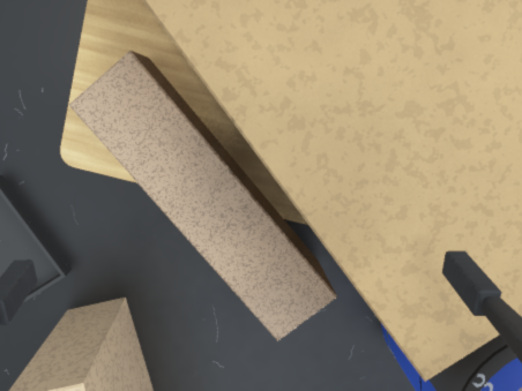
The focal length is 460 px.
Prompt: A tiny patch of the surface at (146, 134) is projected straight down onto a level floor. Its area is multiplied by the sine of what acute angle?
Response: 90 deg

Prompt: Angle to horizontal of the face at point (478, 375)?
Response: 90 deg

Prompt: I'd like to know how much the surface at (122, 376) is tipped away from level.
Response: 90 deg

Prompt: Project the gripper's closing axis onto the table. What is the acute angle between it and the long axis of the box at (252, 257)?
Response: 52 deg

